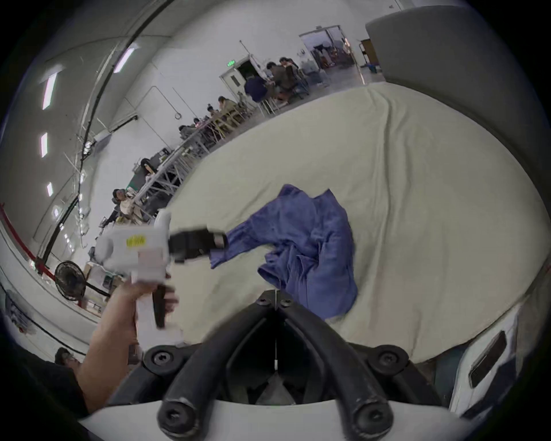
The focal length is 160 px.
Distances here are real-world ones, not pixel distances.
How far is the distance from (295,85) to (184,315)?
4630mm

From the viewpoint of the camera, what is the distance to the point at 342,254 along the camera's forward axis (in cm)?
25.3

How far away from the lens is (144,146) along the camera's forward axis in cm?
654.1

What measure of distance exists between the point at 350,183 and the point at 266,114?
4.435m

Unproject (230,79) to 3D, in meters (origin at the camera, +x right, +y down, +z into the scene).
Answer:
(-1.776, -5.623, 4.731)

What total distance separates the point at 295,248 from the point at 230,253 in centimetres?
20.4

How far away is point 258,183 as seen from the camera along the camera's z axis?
594 mm

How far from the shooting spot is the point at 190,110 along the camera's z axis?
5.589 metres

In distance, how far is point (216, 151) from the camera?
1.418 m

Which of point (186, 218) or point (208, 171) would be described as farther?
point (208, 171)

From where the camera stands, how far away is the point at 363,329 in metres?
0.195

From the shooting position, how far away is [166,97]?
4826 millimetres

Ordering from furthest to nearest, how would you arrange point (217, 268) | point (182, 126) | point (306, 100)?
point (182, 126) → point (306, 100) → point (217, 268)

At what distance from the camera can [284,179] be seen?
52.7cm

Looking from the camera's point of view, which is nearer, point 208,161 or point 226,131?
point 208,161

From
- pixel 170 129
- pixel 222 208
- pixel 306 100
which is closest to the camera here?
pixel 222 208

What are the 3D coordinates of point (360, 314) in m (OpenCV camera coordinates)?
(0.137, 0.151, 0.212)

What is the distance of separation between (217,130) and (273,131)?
459.3 cm

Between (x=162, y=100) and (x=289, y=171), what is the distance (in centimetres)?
866.2

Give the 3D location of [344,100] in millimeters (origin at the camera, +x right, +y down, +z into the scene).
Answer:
(422, -735, 762)

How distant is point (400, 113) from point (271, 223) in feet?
2.265

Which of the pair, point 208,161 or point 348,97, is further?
point 208,161

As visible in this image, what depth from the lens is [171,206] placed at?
110.6 cm
